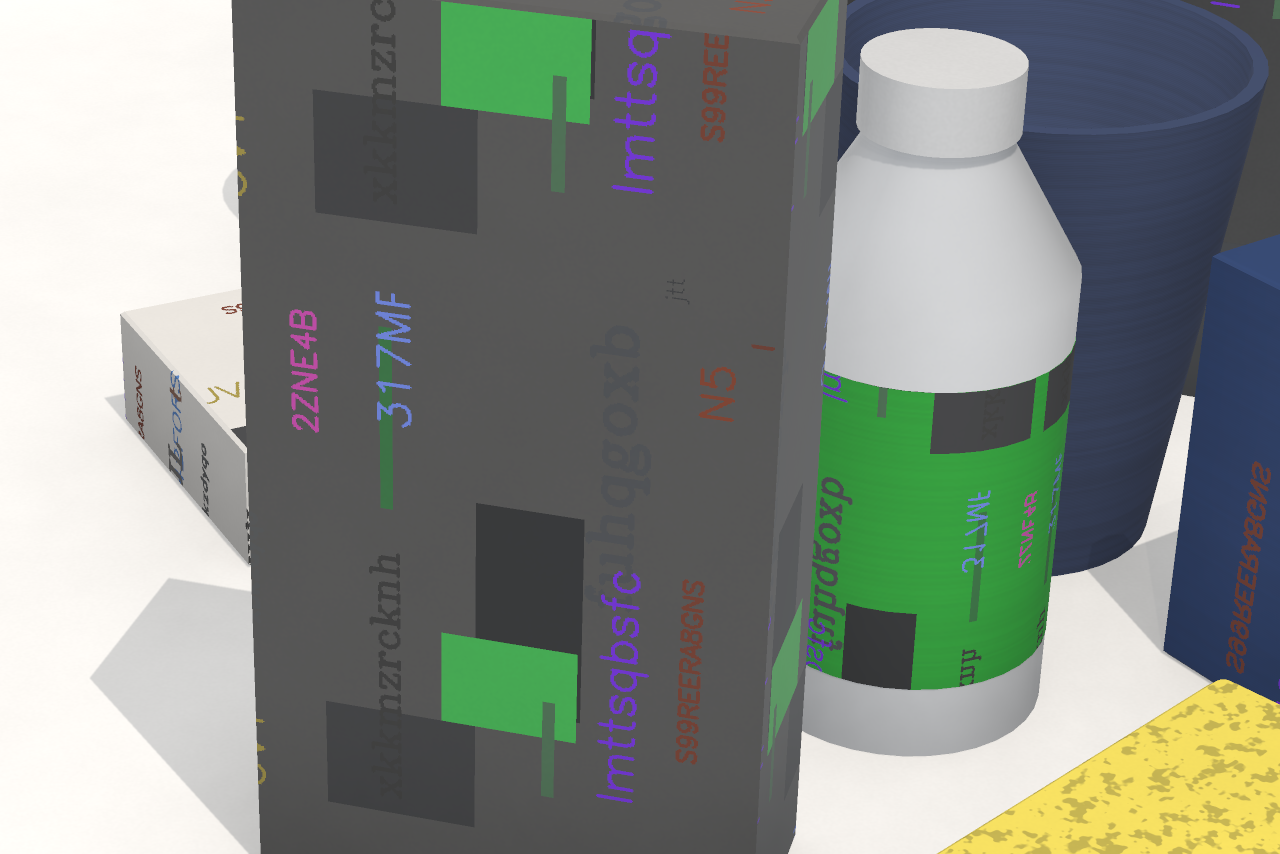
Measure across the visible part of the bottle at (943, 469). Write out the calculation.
Real size ≈ 13.6 cm
Edges: (926, 755), (971, 32)
Size in pixels = sqrt((971 - 926)^2 + (755 - 32)^2) = 724 px
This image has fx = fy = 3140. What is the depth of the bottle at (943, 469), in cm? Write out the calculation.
Distance from the camera = focal length * real size / size in pixels = 3140 * 13.6 / 724 = 59.0 cm
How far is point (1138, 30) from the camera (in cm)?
66.8
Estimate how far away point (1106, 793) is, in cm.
53.9
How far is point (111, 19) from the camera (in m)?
0.931
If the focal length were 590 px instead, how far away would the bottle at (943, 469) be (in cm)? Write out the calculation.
Distance from the camera = focal length * real size / size in pixels = 590 * 13.6 / 724 = 11.1 cm
